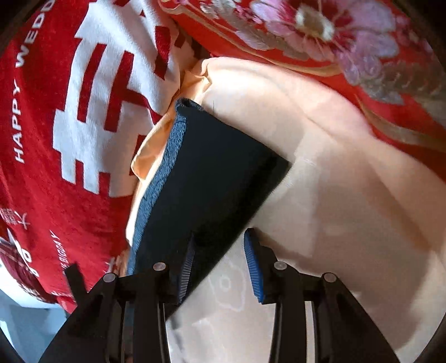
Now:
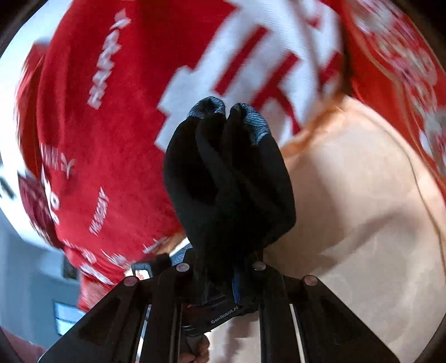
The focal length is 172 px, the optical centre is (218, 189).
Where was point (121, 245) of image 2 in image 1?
[90, 278]
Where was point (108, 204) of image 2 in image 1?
[61, 243]
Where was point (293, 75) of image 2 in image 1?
[135, 70]
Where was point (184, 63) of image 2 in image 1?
[57, 107]
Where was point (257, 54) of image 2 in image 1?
[99, 71]
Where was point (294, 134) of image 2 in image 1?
[156, 122]
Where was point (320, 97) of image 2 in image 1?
[166, 77]
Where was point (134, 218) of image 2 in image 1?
[82, 248]
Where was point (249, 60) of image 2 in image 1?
[95, 80]
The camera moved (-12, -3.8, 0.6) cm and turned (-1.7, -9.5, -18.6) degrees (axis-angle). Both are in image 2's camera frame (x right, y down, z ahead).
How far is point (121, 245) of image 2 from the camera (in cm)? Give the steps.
In image 1: (90, 278)
Lens distortion: too large to triangulate
Estimated depth ≈ 48.4 cm
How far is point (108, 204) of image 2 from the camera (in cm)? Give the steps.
In image 1: (61, 243)
Lens distortion: too large to triangulate
Estimated depth ≈ 35.4 cm
